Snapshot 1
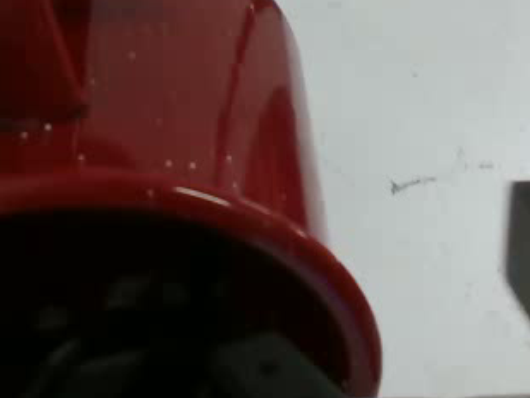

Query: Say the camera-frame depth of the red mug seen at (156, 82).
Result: 17.6 cm.
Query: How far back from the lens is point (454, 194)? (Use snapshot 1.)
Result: 38.3 cm.
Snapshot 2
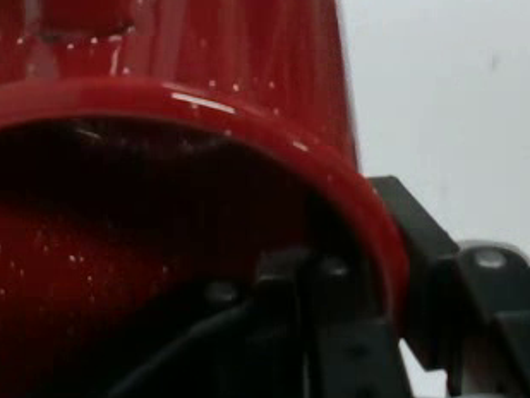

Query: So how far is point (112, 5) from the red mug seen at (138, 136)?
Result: 9.4 cm.
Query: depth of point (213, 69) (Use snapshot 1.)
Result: 18.5 cm.
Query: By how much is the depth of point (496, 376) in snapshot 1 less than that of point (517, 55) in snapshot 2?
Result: 15.1 cm.
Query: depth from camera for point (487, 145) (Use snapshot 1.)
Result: 40.9 cm.
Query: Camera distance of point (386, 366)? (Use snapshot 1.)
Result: 32.2 cm.
